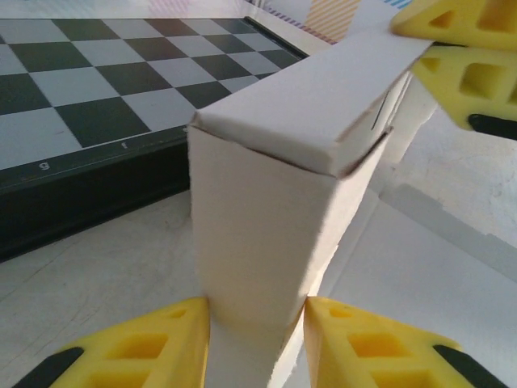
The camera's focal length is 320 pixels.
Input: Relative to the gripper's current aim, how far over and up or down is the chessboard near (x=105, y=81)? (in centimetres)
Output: Left: 10.0 cm, then up: 4.8 cm
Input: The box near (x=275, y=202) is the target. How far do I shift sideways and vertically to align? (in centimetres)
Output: Right: 0.3 cm, then up: 4.6 cm
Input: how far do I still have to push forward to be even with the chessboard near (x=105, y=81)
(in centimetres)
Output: 15.5 cm
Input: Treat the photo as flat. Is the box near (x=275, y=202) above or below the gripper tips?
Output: Above
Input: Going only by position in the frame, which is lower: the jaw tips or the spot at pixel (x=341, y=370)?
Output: The spot at pixel (x=341, y=370)
